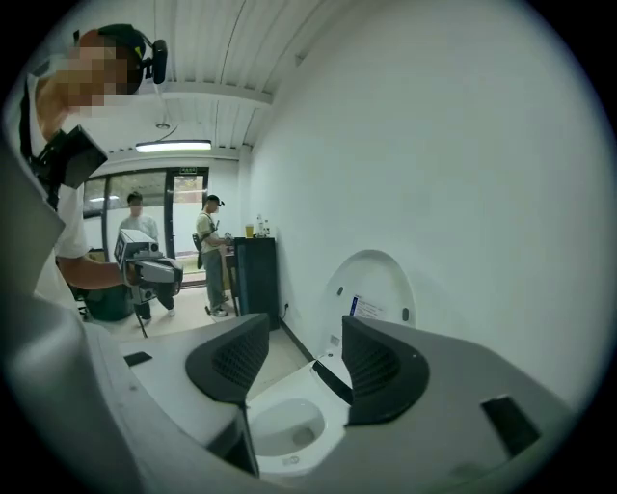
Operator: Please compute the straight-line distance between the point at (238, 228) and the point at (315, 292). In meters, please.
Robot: 2.41 m
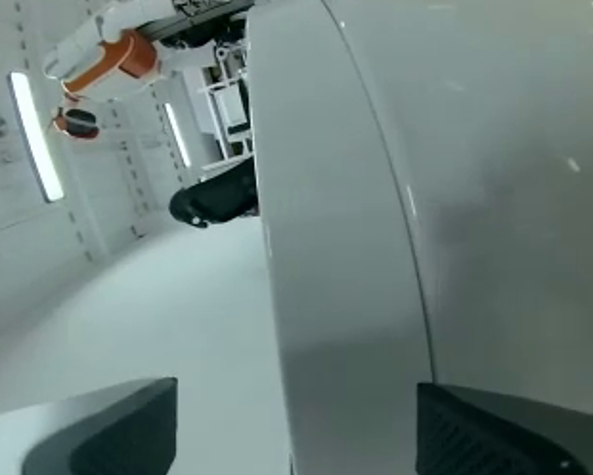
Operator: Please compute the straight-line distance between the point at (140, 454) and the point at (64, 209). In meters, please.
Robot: 3.36 m
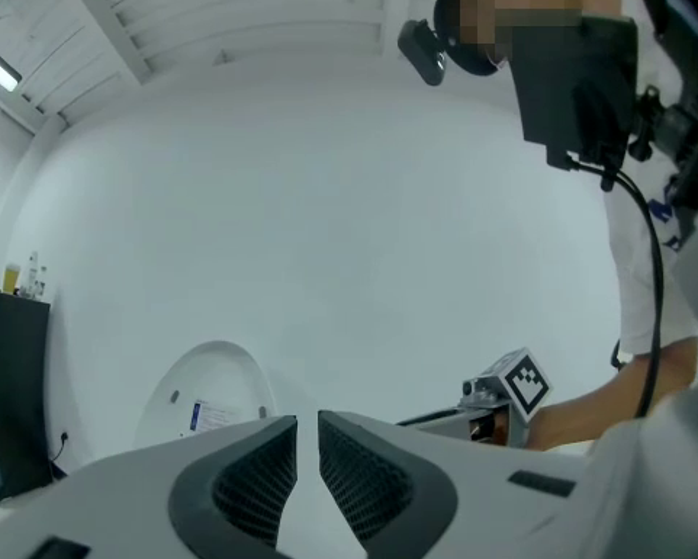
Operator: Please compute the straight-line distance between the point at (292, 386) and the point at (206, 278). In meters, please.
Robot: 0.46 m
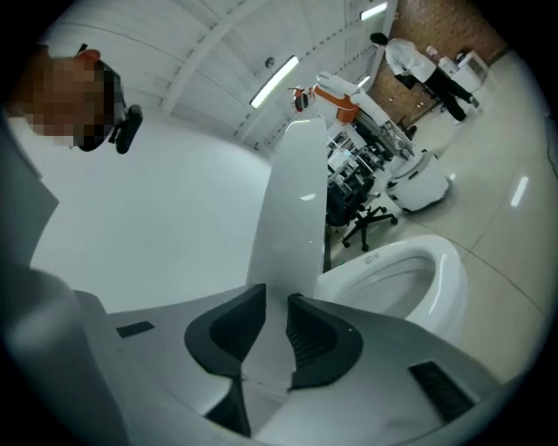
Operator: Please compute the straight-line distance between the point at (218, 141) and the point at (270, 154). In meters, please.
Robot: 1.94 m
